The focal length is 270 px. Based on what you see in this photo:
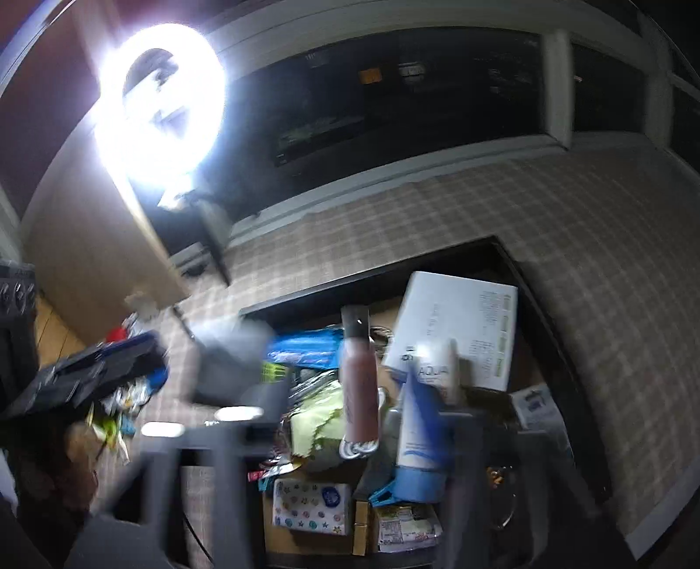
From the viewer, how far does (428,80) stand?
39.4cm

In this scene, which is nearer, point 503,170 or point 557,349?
point 557,349

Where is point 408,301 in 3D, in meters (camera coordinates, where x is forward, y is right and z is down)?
(0.287, 0.062, 0.011)

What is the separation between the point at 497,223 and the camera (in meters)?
0.372

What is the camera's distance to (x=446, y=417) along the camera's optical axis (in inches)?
3.08

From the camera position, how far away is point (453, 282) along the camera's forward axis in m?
0.283

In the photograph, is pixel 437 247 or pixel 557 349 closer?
pixel 557 349

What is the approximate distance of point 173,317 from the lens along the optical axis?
1.524 feet

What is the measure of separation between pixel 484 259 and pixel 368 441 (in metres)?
0.274

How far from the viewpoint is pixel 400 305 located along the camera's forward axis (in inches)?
12.81

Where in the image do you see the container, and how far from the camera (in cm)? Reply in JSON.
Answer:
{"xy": [547, 315], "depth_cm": 21.7}

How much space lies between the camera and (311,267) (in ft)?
1.390

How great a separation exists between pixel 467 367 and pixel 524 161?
1.688ft

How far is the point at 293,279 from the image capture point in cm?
42.0

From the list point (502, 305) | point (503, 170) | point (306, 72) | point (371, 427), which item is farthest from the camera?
point (503, 170)

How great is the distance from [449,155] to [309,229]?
1.121ft

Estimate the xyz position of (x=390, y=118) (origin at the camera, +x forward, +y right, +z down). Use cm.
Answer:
(45.4, 7.9, -34.3)

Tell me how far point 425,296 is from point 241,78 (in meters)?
0.478
